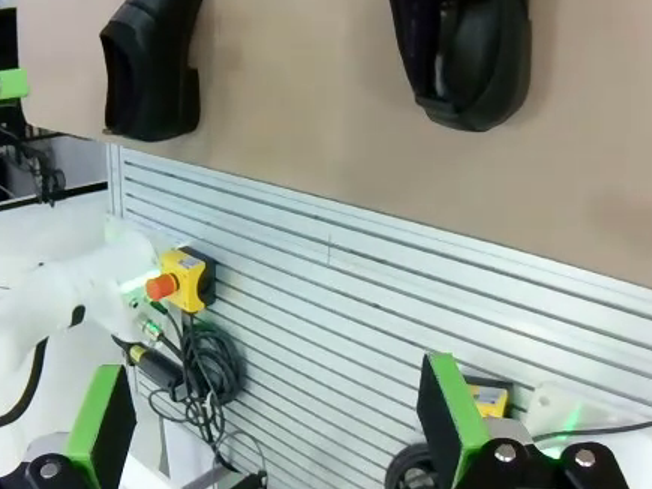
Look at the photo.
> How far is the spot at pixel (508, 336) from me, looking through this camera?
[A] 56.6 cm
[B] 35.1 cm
A
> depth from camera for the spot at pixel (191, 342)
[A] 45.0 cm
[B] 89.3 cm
B
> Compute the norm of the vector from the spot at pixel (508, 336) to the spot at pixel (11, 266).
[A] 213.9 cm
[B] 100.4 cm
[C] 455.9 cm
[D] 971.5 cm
B
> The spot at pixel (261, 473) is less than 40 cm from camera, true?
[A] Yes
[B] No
B
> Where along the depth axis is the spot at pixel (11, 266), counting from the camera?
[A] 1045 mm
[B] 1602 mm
A
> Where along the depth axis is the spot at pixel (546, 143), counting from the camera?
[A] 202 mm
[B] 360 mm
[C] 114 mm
B
